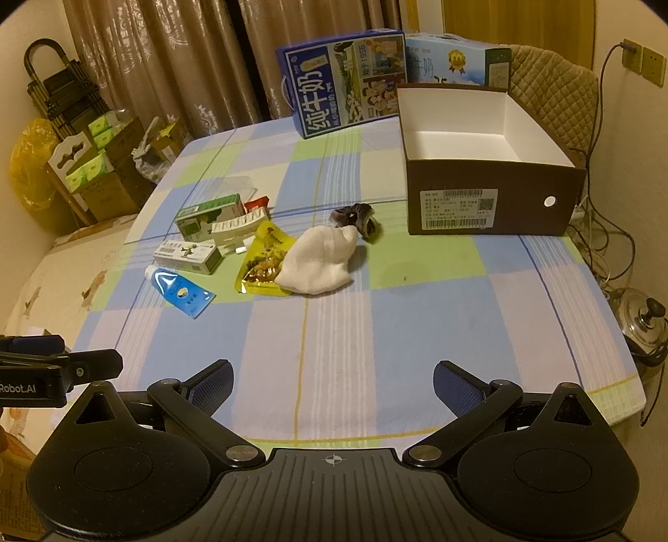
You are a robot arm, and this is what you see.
Is the spot at (298, 420) at a shallower depth than the spot at (263, 363)? Yes or no?
Yes
Can you estimate how far the spot at (473, 355) is from the spot at (107, 94)? Measure in cm.
Straight line: 233 centimeters.
camera distance: the spot at (164, 209) less than the spot at (107, 94)? Yes or no?
Yes
Which sits in front relative to the camera, the spot at (486, 317) or the spot at (290, 215)?
Going with the spot at (486, 317).
